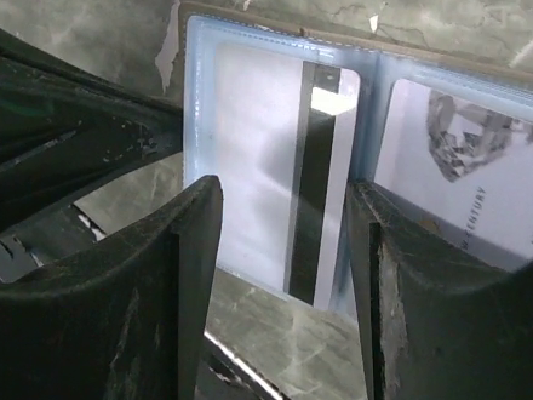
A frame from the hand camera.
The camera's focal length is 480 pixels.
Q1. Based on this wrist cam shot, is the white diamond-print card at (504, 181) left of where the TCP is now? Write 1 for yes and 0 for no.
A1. 0

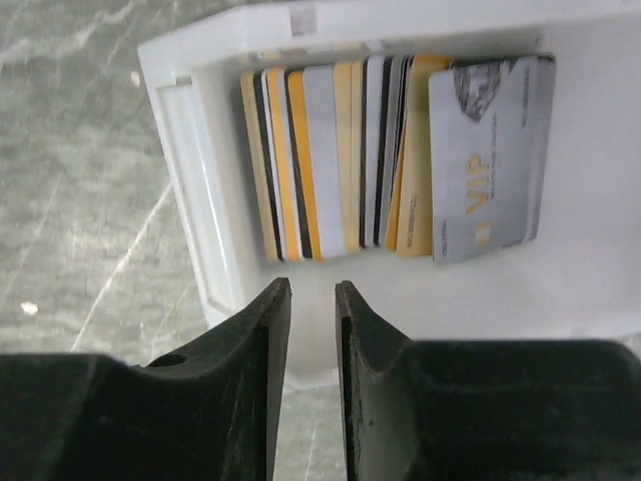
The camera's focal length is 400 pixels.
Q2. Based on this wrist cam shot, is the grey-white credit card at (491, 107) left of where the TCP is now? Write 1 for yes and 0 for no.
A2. 0

